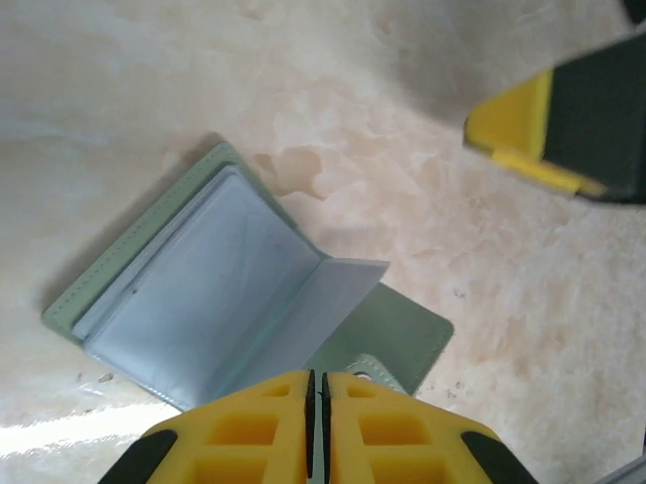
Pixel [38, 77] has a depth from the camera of fifteen centimetres.
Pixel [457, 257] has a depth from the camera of twenty-nine centimetres.
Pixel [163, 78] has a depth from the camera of seventeen centimetres.
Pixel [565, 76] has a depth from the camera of fifteen centimetres.
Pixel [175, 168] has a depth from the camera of eighteen centimetres.
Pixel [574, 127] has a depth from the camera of fifteen centimetres.
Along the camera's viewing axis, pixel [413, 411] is seven centimetres out.
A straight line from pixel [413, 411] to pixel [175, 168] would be fifteen centimetres long.
